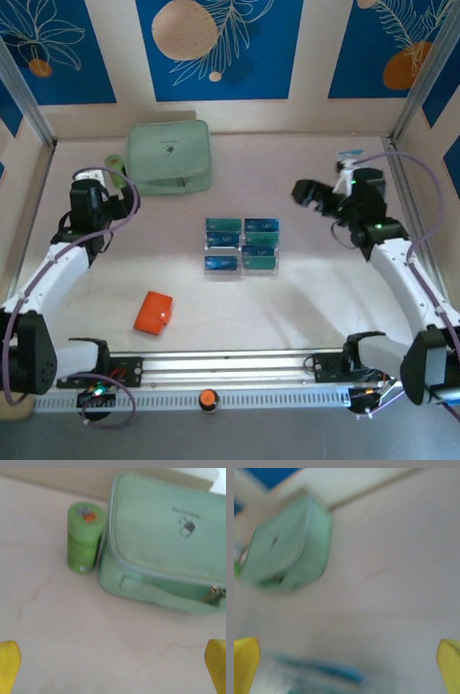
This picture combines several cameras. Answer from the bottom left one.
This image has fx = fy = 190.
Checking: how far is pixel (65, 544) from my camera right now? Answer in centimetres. I'd say 33 centimetres.
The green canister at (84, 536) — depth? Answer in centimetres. 24 centimetres or so.
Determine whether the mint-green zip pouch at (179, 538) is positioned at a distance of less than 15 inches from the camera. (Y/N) Y
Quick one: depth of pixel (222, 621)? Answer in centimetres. It's roughly 32 centimetres from the lens.
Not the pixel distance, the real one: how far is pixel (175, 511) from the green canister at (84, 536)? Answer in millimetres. Estimated: 170 millimetres.
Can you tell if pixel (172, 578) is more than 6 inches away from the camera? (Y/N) Y
